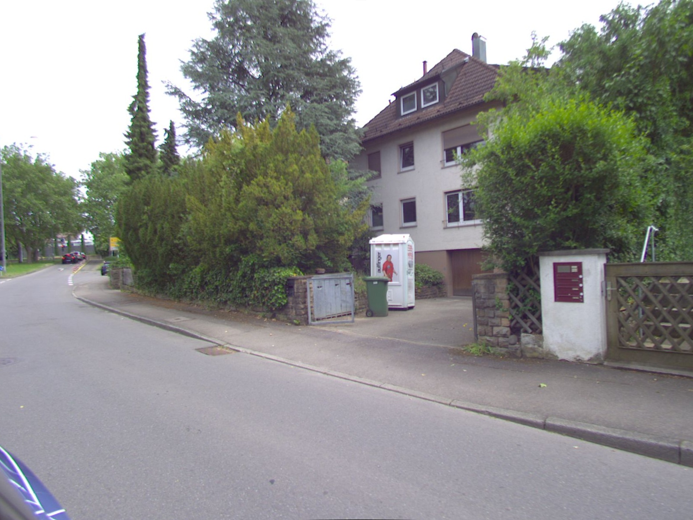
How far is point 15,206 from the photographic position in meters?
63.8

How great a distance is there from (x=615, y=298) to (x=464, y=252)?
1436 centimetres

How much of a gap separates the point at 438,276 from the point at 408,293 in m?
7.81

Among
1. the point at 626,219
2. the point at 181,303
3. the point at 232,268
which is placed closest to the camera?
the point at 626,219

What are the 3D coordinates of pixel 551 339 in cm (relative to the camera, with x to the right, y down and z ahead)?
(265, 100, 550)

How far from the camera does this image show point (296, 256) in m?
10.2

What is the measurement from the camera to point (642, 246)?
17.8ft

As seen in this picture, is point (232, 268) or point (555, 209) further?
point (232, 268)

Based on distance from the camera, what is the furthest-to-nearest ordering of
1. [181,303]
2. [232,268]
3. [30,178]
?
[30,178] > [181,303] > [232,268]

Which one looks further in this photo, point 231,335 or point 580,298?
point 231,335

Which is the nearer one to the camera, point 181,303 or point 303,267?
point 303,267

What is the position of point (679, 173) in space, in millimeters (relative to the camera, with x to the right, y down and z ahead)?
(4011, -1012, 5046)

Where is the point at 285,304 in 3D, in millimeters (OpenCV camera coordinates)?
(-1394, 997, 9986)

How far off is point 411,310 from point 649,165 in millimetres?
8504

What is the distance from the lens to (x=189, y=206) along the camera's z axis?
14.4 m

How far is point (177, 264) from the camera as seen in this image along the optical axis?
46.4 feet

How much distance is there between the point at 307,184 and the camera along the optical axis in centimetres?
1080

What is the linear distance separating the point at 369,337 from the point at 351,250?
7.73ft

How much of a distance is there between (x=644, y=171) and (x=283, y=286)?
7227 mm

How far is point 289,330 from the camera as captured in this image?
32.3 ft

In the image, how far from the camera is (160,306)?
54.2 feet

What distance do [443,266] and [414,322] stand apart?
7.71m

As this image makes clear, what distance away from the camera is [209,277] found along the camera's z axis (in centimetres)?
1277
